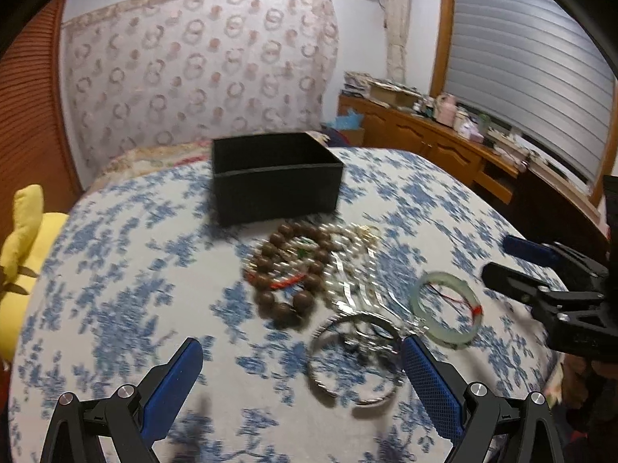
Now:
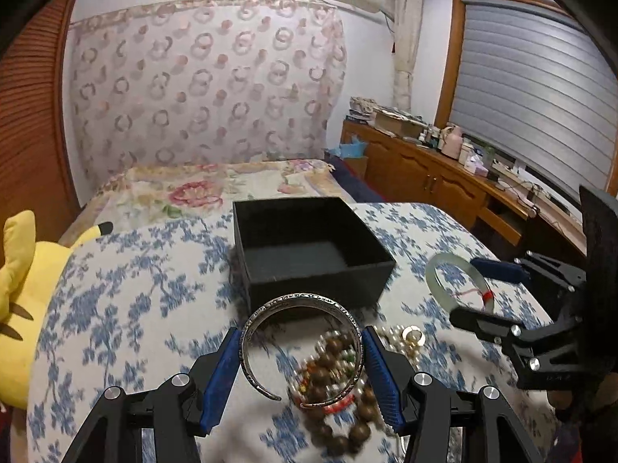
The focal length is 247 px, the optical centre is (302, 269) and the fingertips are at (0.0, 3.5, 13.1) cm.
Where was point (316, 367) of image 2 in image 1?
[265, 244]
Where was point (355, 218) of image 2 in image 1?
[321, 147]
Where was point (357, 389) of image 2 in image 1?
[305, 266]
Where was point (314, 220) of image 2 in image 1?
[284, 153]
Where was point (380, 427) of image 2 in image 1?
[329, 305]
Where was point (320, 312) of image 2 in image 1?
[279, 214]
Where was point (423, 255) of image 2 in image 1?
[393, 184]
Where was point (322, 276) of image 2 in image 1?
[273, 171]
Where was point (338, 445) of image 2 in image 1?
[280, 311]
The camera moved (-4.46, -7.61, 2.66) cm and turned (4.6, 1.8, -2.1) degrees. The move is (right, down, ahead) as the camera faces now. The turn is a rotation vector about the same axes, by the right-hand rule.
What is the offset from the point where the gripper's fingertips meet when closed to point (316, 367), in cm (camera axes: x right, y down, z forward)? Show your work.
In image 1: (265, 244)
Lens distortion: small
With the camera's turn undone = (265, 244) rotated by (-4.6, -1.8, 2.1) degrees = (258, 262)
Shift in y = 262 - 367 = -105 px
Pixels from centre = 262 - 269 = -7 px
Depth = (focal length * move down - pixels from centre * move ahead) / shift = (247 * (-7.61) - (-7) * 2.66) / (-105) = (-1879.67 - (-18.62)) / (-105) = -1861.05 / (-105) = 17.7 cm
Right of the camera ≈ 1.1 cm
Down from the camera ≈ 7.4 cm
Offset = (right, down, depth) - fingertips = (1.1, 7.4, 17.7) - (0.0, 3.5, 13.1) = (1.1, 3.9, 4.6) cm
Between the fingers? no
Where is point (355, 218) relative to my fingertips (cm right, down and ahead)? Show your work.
In image 1: (321, 147)
Lens distortion: too large to triangulate
Estimated depth ≈ 25.9 cm
Right of the camera ≈ 5.8 cm
Down from the camera ≈ -5.6 cm
Offset = (right, down, depth) - fingertips = (5.8, -5.6, 25.9) - (0.0, 3.5, 13.1) = (5.8, -9.1, 12.8) cm
Between the fingers? no
